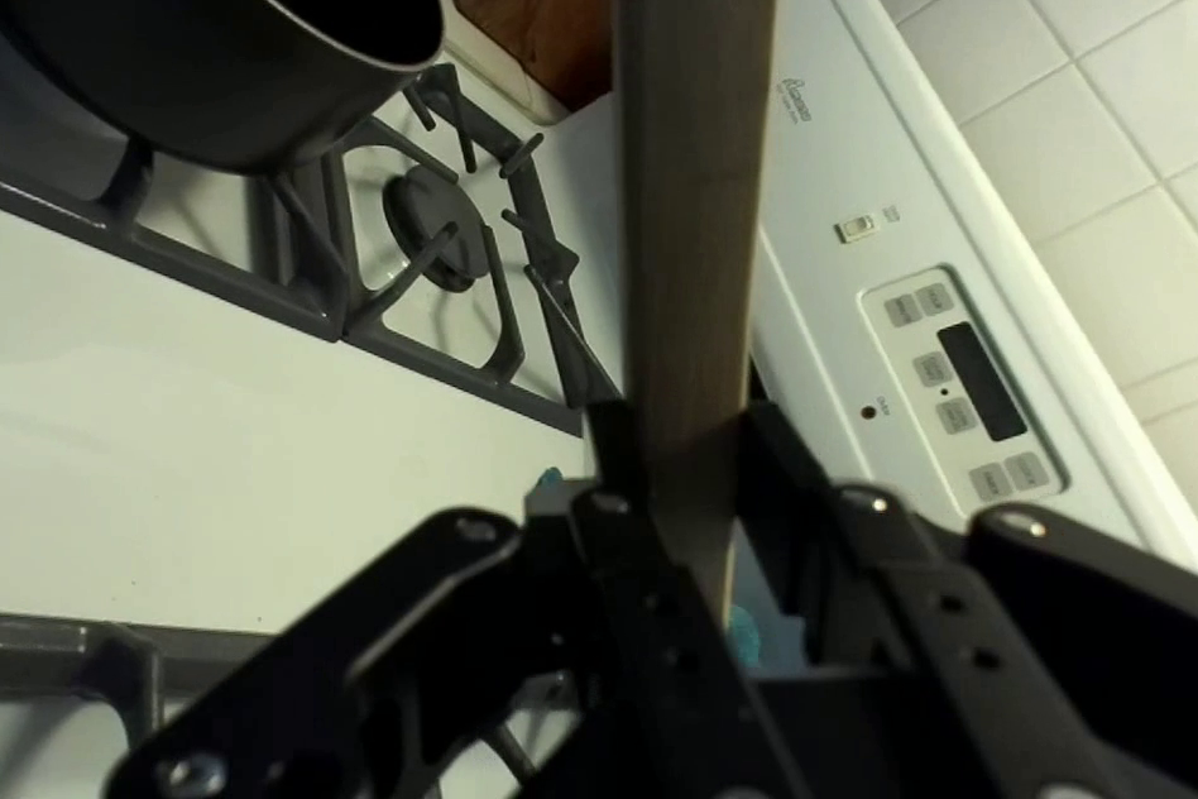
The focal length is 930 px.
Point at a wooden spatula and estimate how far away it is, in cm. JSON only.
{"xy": [699, 206], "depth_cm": 13.4}
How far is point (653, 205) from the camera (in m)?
0.13
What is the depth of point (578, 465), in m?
0.55
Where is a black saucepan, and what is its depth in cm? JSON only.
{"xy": [193, 22], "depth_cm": 29.3}
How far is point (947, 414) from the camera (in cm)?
51.0
